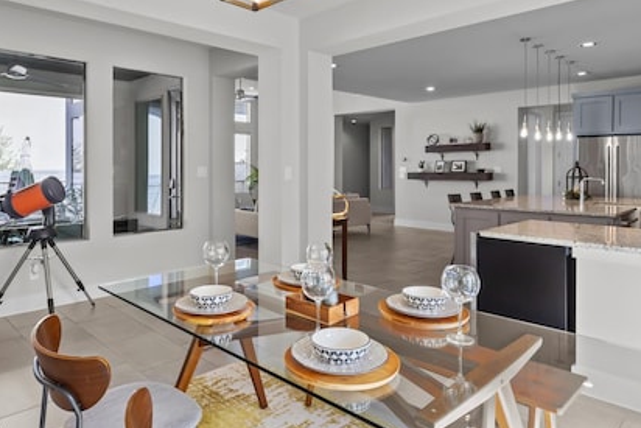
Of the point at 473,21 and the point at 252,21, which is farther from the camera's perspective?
the point at 252,21

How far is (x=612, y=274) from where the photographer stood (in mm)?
2930

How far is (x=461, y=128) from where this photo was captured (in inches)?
372

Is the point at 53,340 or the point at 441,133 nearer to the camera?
the point at 53,340

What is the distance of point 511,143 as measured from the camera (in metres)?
8.90

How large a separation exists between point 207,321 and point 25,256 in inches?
103

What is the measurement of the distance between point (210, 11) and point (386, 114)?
8.52 m

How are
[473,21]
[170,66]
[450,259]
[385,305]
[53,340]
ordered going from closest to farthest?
[53,340] < [385,305] < [473,21] < [170,66] < [450,259]

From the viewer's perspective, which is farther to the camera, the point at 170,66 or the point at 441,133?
the point at 441,133

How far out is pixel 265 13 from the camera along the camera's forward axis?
3.98m

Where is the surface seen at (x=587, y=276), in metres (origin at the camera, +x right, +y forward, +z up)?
(1.53, 3.01, -0.34)

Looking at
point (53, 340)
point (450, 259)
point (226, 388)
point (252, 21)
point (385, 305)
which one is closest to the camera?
point (53, 340)

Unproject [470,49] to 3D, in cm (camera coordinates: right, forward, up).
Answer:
(169, 552, 189)

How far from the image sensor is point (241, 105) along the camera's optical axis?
30.4ft

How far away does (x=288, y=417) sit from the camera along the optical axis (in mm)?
2478

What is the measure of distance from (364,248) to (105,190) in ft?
13.9

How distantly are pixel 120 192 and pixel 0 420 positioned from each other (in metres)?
2.65

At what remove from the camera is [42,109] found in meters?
4.05

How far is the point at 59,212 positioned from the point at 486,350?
395 cm

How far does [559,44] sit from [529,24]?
103cm

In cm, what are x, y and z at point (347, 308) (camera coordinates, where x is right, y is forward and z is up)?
(10, 198, -37)

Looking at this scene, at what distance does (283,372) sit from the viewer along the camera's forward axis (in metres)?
1.47

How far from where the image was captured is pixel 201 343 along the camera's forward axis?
2.15m
